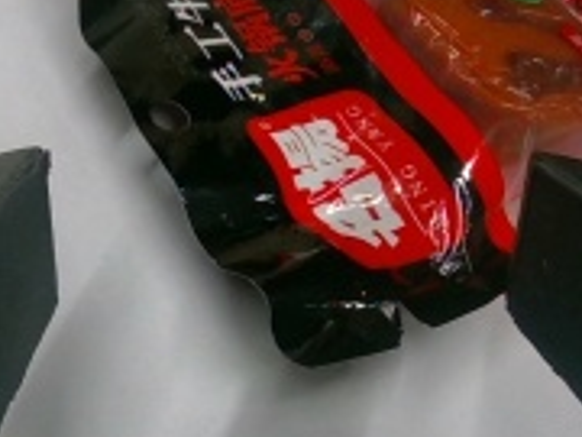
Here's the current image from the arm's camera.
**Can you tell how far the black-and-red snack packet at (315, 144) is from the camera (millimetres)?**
142 millimeters

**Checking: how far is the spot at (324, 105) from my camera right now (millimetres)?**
148 millimeters

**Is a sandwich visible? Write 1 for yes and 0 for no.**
0

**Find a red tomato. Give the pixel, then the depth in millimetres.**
not in this picture

